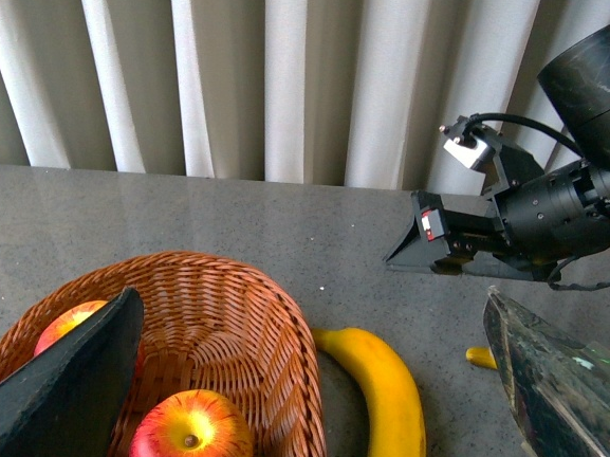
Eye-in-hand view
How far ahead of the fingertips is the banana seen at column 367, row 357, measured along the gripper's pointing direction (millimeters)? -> 165 millimeters
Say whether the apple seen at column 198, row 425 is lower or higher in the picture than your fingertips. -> Lower
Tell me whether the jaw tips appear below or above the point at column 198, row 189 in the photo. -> Below
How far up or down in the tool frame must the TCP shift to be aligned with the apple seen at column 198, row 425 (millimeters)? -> 161 millimeters down
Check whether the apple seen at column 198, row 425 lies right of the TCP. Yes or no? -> No
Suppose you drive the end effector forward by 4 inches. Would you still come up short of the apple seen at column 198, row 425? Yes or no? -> No
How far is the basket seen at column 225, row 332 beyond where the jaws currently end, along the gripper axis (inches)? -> 8.1 inches
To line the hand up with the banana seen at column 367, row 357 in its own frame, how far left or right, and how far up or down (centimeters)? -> 7.1 centimeters to the right; 20.6 centimeters down
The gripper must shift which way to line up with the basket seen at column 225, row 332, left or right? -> Left
